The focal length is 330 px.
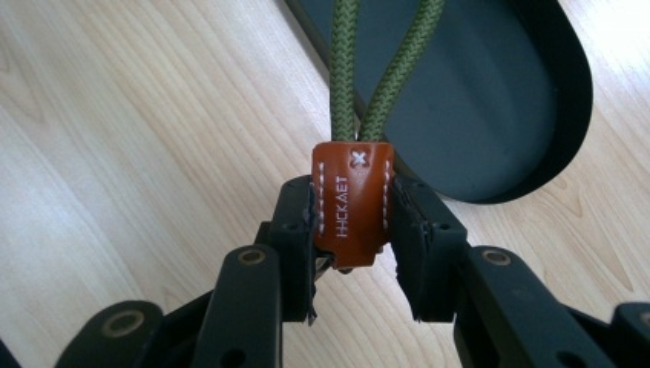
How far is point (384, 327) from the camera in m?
0.24

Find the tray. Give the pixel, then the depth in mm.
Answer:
[498, 98], 252 mm

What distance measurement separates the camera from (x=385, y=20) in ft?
0.81

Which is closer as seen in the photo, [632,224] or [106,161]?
[106,161]

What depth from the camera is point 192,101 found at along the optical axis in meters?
0.23

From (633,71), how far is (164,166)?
36.8cm

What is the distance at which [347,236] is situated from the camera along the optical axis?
0.312 ft

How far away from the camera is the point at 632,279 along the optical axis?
0.26 meters

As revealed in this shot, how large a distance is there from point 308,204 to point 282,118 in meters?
0.16

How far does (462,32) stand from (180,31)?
0.678ft

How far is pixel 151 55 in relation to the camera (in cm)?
23.1

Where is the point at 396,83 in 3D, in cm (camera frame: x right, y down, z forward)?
(1.9, -2.7, 9.0)

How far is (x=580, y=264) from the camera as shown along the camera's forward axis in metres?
0.26

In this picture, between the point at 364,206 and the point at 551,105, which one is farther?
the point at 551,105

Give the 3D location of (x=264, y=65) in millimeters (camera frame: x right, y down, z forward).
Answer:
(-43, -85, 238)

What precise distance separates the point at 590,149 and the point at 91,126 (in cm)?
37.1

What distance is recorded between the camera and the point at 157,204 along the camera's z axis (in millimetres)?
228

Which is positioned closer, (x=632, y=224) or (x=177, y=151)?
(x=177, y=151)
